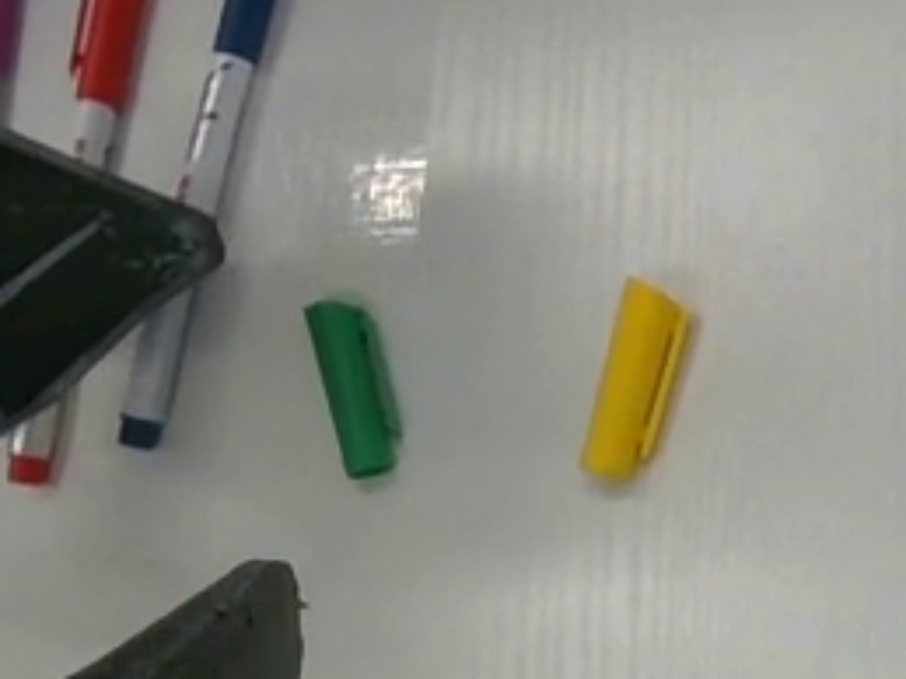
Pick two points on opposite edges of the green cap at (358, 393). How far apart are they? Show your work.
True span ≈ 4.1 cm
Edge pixels: (335, 301), (379, 474)
Apparent span = sqrt((379 - 335)^2 + (474 - 301)^2) = 179 px
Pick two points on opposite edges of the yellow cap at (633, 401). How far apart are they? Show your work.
True span ≈ 3.9 cm
Edge pixels: (615, 476), (660, 292)
Apparent span = sqrt((660 - 615)^2 + (476 - 292)^2) = 189 px
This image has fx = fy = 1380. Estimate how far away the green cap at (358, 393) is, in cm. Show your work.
Depth = focal length * true span / apparent span = 1380 * 4.1 / 179 = 31.6 cm
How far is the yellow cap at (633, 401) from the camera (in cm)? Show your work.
Depth = focal length * true span / apparent span = 1380 * 3.9 / 189 = 28.5 cm
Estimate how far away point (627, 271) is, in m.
0.296
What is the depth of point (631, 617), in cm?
28.6
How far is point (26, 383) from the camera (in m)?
0.282
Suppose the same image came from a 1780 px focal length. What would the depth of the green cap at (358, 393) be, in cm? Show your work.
Depth = focal length * true span / apparent span = 1780 * 4.1 / 179 = 40.8 cm
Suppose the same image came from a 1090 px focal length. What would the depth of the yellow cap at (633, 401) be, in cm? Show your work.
Depth = focal length * true span / apparent span = 1090 * 3.9 / 189 = 22.5 cm
